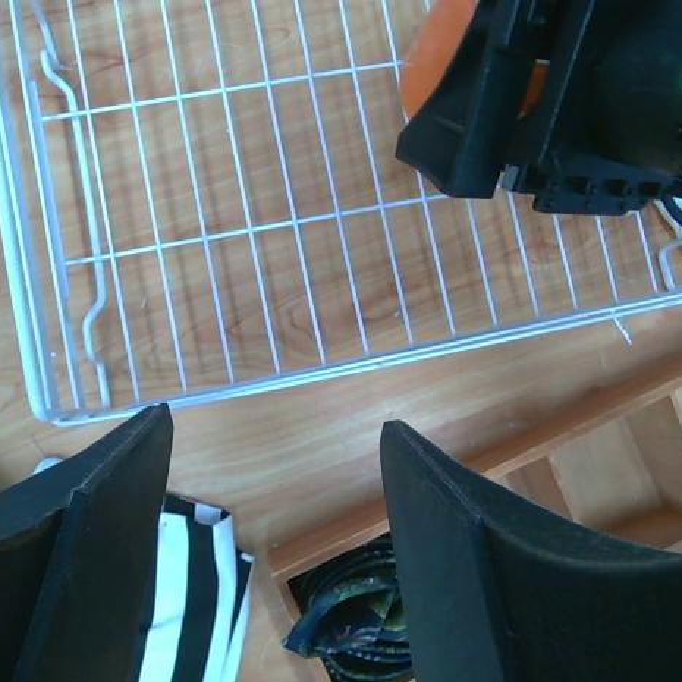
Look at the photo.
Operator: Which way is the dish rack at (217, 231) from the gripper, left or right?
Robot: Left.
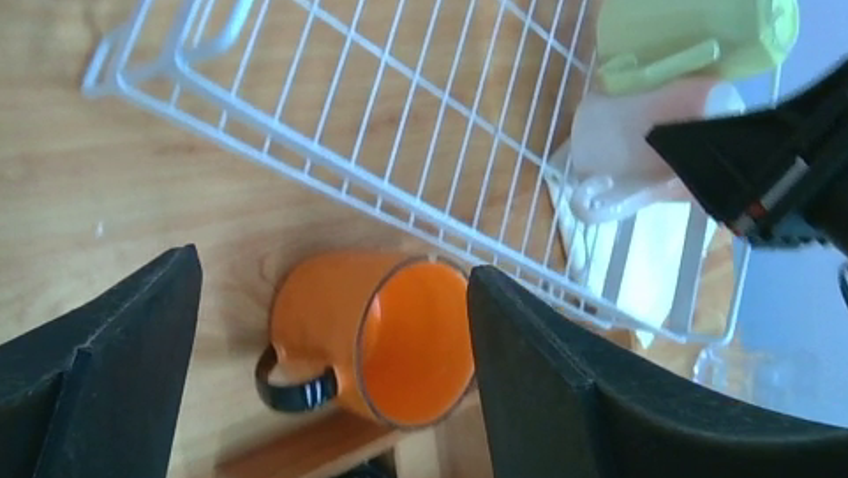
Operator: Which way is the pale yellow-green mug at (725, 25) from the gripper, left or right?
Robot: Right.
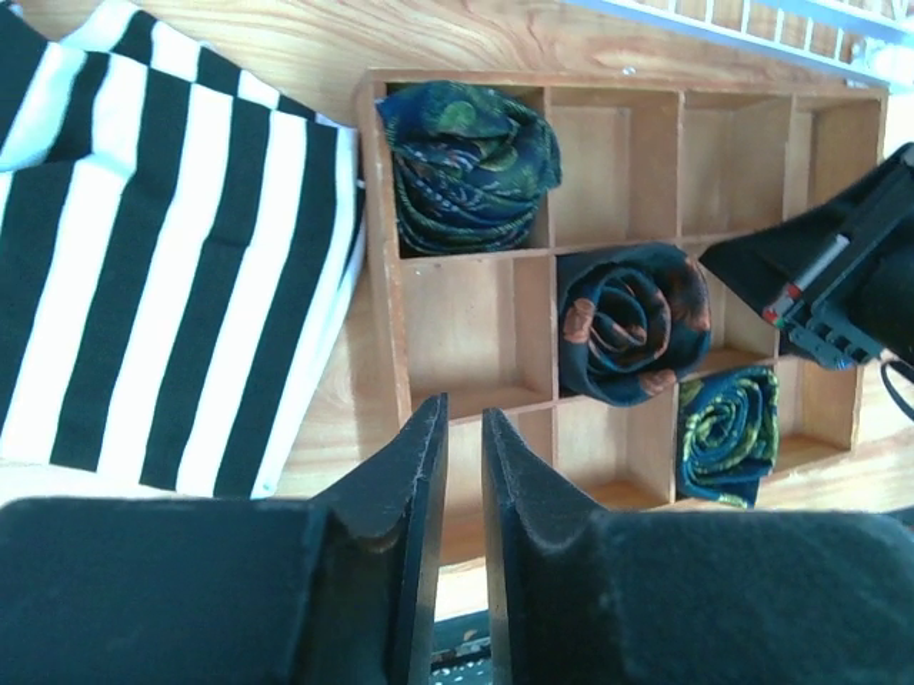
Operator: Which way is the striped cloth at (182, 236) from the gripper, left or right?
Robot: Left.
